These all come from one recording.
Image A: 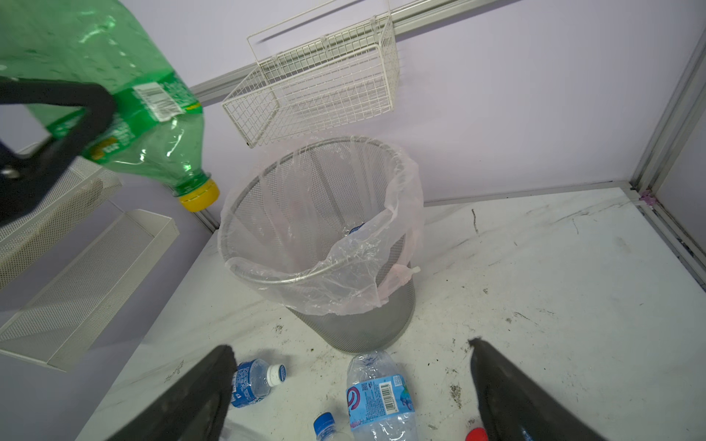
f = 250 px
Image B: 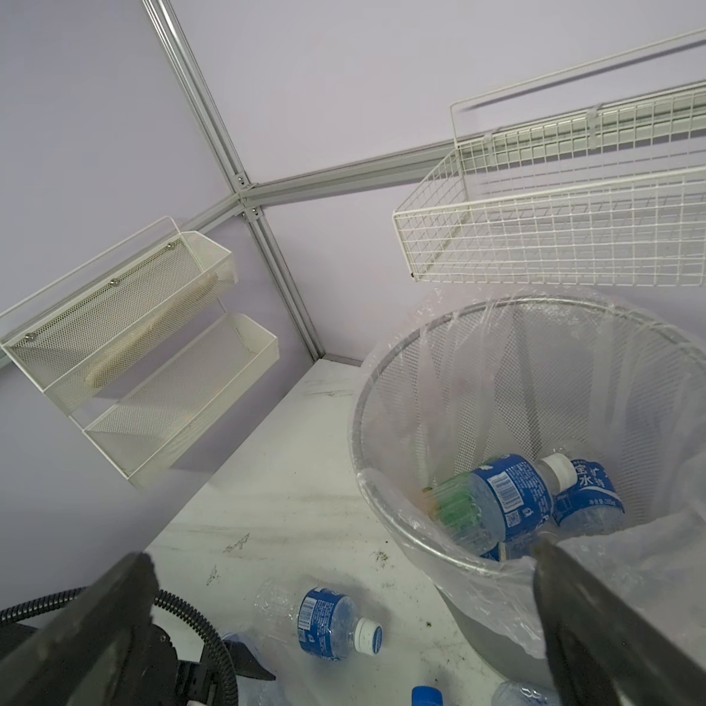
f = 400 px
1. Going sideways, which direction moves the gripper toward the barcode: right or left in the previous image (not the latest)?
left
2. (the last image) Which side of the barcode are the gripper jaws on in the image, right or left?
left
